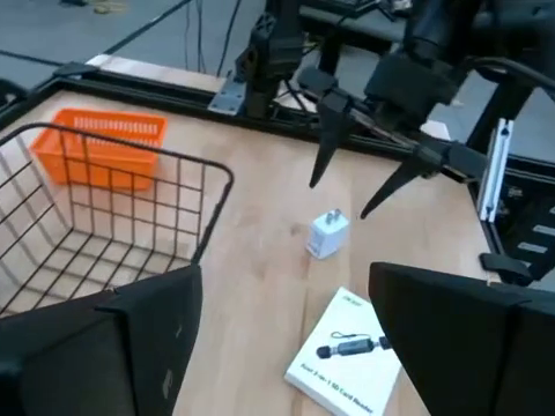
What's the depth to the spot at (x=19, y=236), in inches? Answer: 15.7 inches
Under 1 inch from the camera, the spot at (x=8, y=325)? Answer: no
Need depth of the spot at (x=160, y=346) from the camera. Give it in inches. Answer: 2.9 inches
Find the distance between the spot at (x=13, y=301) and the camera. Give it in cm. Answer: 34.2 centimeters
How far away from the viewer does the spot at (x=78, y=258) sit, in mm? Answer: 393 millimeters
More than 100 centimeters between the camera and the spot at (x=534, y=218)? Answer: no
